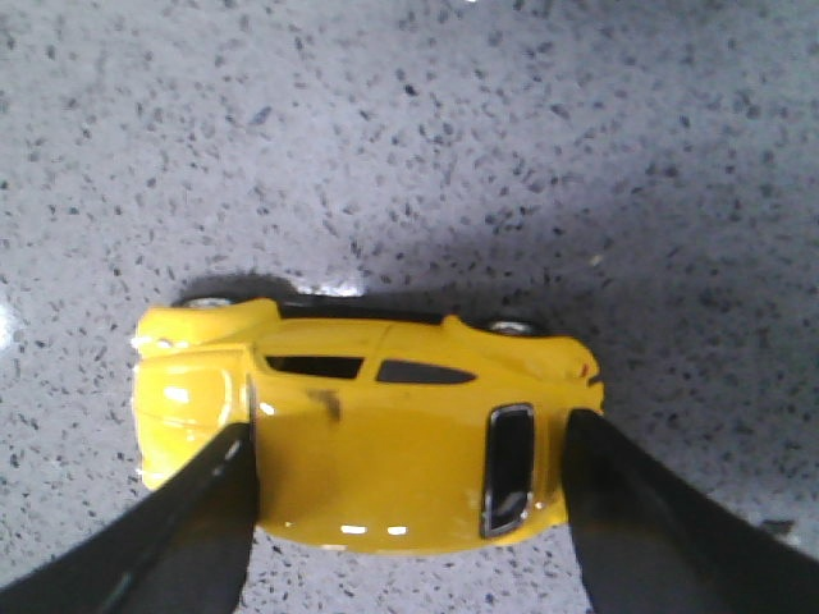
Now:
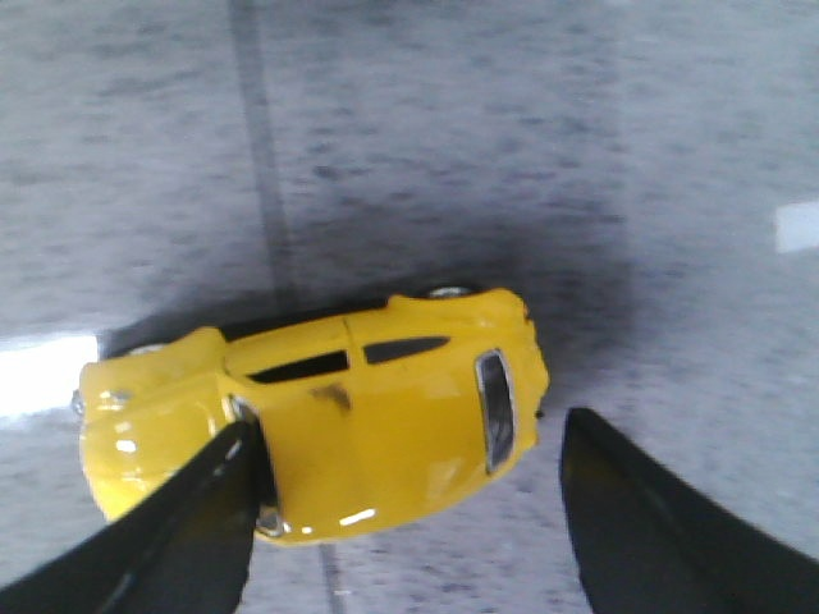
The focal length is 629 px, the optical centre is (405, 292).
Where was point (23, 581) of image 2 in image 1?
on the gripper
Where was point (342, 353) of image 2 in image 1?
moved
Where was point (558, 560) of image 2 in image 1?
out of view
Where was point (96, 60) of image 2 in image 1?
out of view
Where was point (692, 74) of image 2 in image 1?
out of view
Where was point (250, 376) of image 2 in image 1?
moved
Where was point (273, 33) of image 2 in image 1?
out of view
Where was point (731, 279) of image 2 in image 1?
out of view
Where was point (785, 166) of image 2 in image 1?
out of view
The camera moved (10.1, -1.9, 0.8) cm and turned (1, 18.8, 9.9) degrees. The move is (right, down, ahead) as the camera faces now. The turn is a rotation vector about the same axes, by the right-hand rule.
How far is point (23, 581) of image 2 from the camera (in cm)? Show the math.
Same point in image 1: it moves with the camera, so can't triangulate
Depth by eye ≈ 6.9 cm
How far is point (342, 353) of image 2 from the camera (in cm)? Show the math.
Same point in image 1: it moved, so can't triangulate
Depth by eye ≈ 11.7 cm
